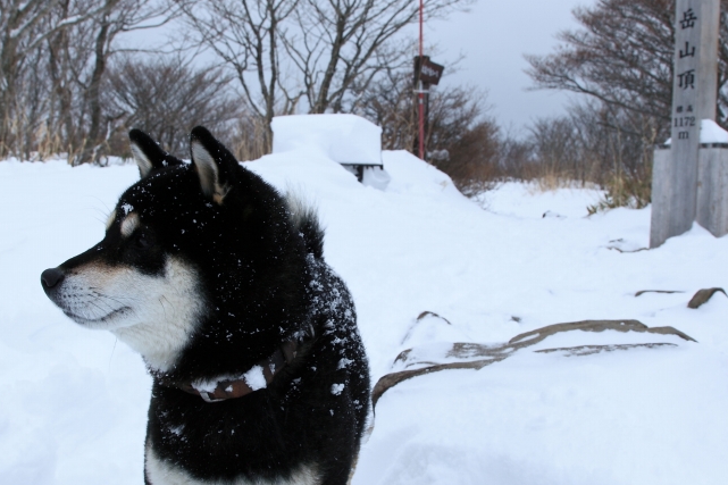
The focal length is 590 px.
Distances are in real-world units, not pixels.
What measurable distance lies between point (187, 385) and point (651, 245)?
653 cm

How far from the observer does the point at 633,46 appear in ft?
35.3

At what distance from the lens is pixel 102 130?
14.5 metres

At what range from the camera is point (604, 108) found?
15.6 meters

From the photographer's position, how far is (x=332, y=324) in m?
1.73

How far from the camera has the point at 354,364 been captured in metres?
1.83

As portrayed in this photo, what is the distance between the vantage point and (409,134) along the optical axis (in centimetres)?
1424

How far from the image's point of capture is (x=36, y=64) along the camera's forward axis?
1220 cm

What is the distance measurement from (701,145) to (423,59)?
7404mm

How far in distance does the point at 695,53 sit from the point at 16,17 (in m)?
10.5

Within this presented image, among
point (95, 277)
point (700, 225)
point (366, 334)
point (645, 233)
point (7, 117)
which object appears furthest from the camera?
point (7, 117)

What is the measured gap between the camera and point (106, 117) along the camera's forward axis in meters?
14.3

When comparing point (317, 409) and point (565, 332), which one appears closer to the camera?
point (317, 409)

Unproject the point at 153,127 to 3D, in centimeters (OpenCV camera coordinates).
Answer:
(-537, -289, 1471)

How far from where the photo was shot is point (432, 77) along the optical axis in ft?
43.1

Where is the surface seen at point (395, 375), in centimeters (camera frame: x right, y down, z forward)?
(15, 65, 283)

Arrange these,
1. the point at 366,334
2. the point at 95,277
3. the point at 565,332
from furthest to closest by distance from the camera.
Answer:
the point at 366,334
the point at 565,332
the point at 95,277

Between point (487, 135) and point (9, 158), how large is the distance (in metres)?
11.3

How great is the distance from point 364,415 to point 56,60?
529 inches

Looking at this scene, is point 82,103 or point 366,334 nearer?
point 366,334

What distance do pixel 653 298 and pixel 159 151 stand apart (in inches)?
135

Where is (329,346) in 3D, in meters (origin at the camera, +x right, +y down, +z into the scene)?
(-0.10, 0.31, 1.69)

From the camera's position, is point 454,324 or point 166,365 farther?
point 454,324
